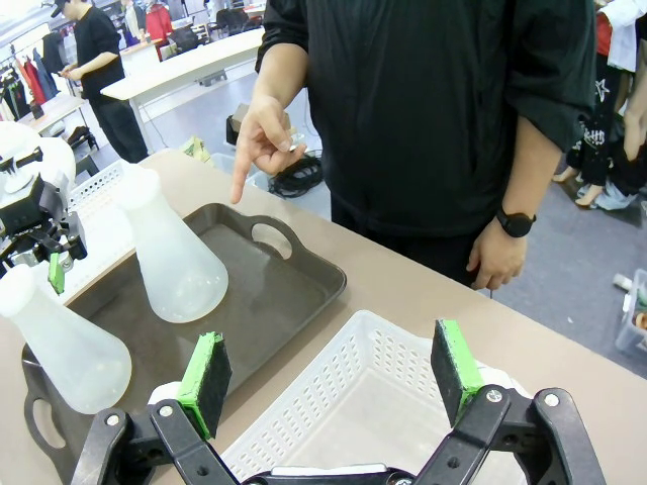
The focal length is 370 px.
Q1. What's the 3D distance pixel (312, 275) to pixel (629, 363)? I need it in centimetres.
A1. 148.9 cm

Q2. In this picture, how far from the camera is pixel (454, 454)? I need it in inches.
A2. 2.6 in

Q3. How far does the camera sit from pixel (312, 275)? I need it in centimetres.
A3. 44.2 cm

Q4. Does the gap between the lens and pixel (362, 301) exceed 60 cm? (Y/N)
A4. N

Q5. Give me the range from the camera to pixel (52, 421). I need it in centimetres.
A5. 32.1 cm

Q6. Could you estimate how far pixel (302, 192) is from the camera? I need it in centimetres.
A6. 210.3 cm

